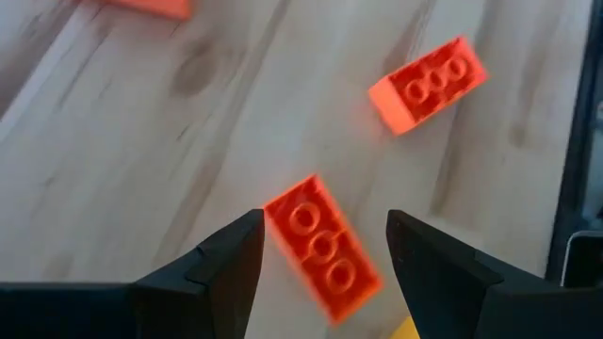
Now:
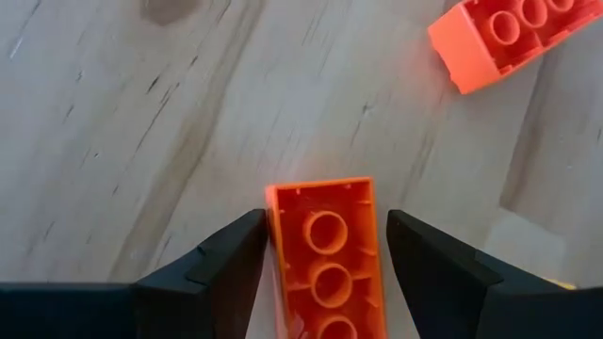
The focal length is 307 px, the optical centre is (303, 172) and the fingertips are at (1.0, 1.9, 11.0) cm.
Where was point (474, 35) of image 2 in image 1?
[396, 97]
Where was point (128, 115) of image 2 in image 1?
[164, 156]
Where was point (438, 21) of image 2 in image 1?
[373, 87]
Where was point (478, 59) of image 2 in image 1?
[400, 113]
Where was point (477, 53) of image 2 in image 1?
[399, 109]
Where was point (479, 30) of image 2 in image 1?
[399, 94]
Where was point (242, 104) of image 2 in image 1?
[241, 147]
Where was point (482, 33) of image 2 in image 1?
[402, 96]
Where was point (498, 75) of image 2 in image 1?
[413, 124]
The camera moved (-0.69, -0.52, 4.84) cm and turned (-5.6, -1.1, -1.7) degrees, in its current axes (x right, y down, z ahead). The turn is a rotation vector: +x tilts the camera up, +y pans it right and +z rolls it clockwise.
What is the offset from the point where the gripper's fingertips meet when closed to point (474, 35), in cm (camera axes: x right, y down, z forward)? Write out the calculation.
Match in image 1: (396, 97)
Lens distortion: small
Corrected for the turn = (396, 97) rotated by (5.6, 1.1, 1.7) degrees = (408, 67)
Parallax in x = 408 - 474 = -66 px
Pixels from centre = 408 - 303 = 105 px
Depth = (focal length × move right - pixels from centre × move ahead) / parallax = (307 × (-0.69) - 105 × 4.84) / (-66) = (-211.83 - 508.2) / (-66) = -720.03 / (-66) = 10.9 cm
Right of the camera = (x - centre x) × depth / focal length = (474 - 303) × 10.9 / 307 = 6.1 cm
Down from the camera = (y - centre y) × depth / focal length = (35 - 172) × 10.9 / 307 = -4.9 cm
Offset = (right, down, depth) - fingertips = (6.1, -4.9, 10.9) - (1.0, 1.9, 11.0) = (5.1, -6.8, -0.1) cm
Is that point where the fingertips would close? no
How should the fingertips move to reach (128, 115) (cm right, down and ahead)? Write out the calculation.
Match in image 1: (164, 156)
Lens distortion: small
Corrected for the turn = (164, 156) rotated by (5.6, 1.1, 1.7) degrees = (171, 122)
Parallax in x = 171 - 128 = 43 px
Pixels from centre = 171 - 303 = -132 px
Depth = (focal length × move right - pixels from centre × move ahead) / parallax = (307 × (-0.69) - (-132) × 4.84) / 43 = (-211.83 - (-638.88)) / 43 = 427.05 / 43 = 9.9 cm
Right of the camera = (x - centre x) × depth / focal length = (128 - 303) × 9.9 / 307 = -5.6 cm
Down from the camera = (y - centre y) × depth / focal length = (115 - 172) × 9.9 / 307 = -1.8 cm
Offset = (right, down, depth) - fingertips = (-5.6, -1.8, 9.9) - (1.0, 1.9, 11.0) = (-6.6, -3.7, -1.1) cm
Is that point where the fingertips would close? no
